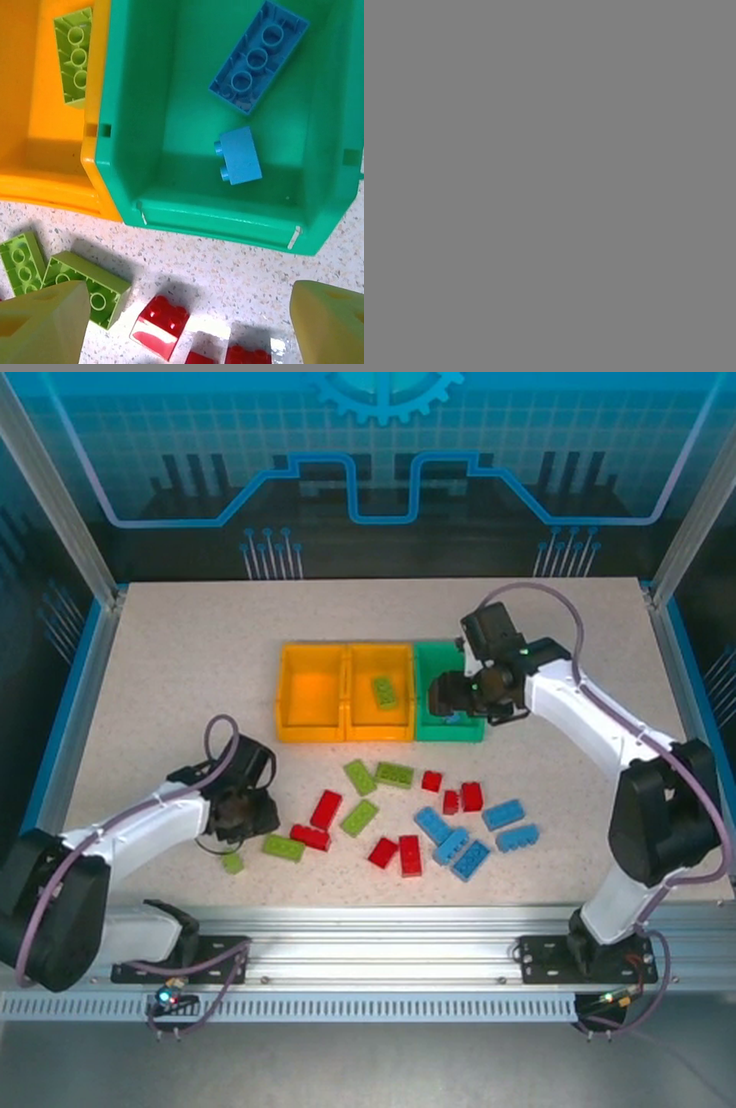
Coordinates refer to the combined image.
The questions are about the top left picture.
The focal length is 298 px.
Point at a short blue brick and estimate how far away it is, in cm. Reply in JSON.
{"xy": [238, 155], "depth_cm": 17.7}
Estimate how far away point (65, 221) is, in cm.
24.8
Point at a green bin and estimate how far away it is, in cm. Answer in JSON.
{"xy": [169, 114], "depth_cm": 21.7}
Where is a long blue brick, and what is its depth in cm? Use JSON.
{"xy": [259, 57], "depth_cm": 18.1}
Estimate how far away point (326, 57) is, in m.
0.166
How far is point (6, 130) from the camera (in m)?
0.241
